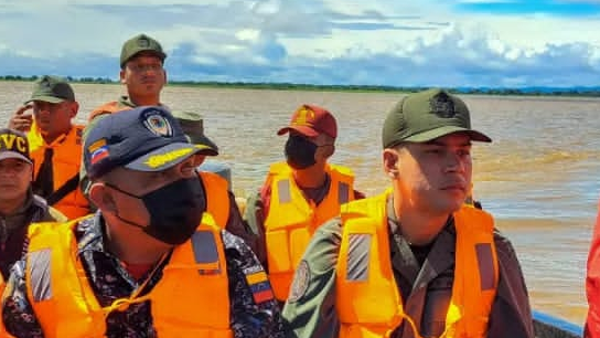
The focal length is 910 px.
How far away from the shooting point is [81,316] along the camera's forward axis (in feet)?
7.48

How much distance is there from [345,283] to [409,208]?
11.2 inches

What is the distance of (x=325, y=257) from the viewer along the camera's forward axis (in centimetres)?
257

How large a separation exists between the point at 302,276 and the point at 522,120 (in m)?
42.9

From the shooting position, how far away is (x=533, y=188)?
16.7m

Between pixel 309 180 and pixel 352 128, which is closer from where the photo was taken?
pixel 309 180

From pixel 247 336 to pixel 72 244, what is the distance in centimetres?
51

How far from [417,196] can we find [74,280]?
945 millimetres

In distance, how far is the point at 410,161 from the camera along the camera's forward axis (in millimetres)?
2542

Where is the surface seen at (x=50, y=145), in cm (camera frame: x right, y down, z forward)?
(-163, -15, 604)

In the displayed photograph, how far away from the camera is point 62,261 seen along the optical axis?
7.69 feet

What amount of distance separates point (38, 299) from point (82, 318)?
0.14 m

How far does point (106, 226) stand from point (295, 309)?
57 centimetres

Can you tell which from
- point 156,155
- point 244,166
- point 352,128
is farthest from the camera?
point 352,128

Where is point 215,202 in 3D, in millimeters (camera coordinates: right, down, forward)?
(-384, 156, 4191)

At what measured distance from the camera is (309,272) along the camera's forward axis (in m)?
2.58

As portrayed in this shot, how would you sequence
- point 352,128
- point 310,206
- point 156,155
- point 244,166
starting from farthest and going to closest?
point 352,128 > point 244,166 > point 310,206 > point 156,155

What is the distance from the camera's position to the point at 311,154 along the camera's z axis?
17.0 feet

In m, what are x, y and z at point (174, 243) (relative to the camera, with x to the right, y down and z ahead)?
(-0.32, 0.19, 2.34)

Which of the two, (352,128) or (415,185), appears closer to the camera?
(415,185)

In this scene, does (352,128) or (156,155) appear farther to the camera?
(352,128)

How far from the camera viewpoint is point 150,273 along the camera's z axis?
2.40 meters

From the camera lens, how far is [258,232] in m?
5.24
